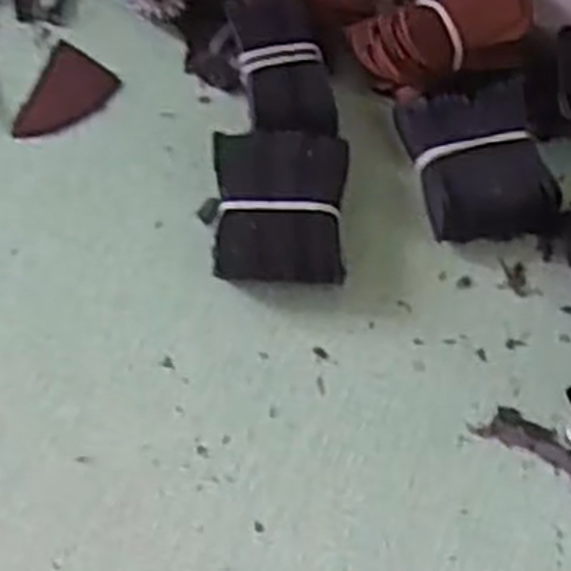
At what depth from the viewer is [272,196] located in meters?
0.455

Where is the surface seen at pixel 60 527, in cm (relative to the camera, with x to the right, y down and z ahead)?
(-10.3, 11.1, 44.4)

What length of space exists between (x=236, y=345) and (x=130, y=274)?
62mm

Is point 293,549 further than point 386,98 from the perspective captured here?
No

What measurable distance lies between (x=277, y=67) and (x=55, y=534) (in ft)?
0.784

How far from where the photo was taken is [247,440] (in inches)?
17.78

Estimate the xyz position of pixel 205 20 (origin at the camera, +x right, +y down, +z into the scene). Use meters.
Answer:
(-0.038, -0.129, 0.507)

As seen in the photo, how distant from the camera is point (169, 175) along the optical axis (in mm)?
492

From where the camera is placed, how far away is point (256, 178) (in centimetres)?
45.8

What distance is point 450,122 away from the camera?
0.454 m

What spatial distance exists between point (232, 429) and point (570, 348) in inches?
6.54

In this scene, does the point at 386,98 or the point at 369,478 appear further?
the point at 386,98

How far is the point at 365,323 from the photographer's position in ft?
1.522

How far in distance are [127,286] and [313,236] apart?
0.094 m

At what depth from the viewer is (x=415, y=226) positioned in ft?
1.554

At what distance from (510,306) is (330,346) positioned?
0.293 ft

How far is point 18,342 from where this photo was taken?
1.542 feet

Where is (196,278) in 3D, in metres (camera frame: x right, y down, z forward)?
(-0.042, -0.002, 0.475)

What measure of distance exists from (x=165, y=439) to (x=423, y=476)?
4.80 inches

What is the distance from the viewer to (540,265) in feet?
1.533
